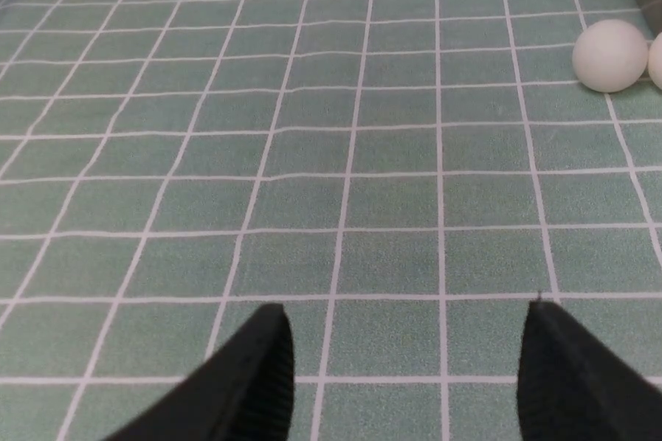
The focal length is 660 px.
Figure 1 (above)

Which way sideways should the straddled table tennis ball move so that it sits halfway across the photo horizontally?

Left

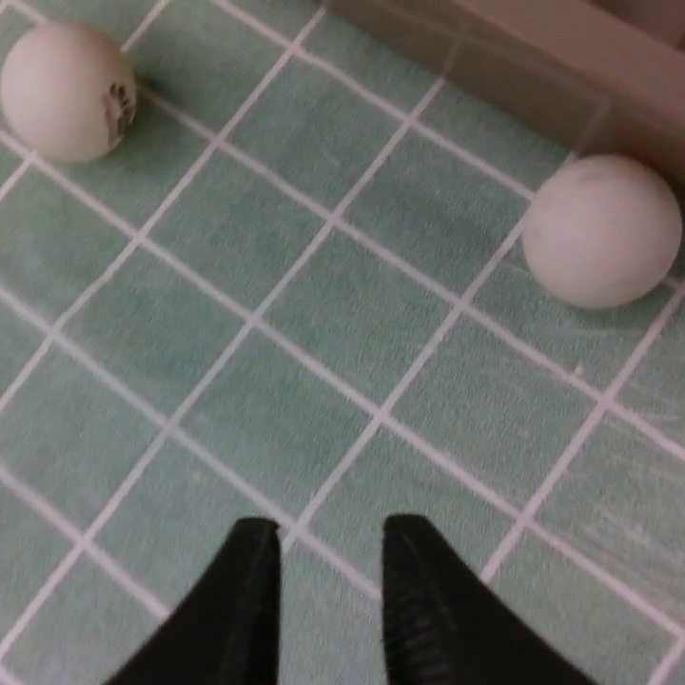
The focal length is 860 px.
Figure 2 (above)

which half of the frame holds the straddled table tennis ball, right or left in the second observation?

Right

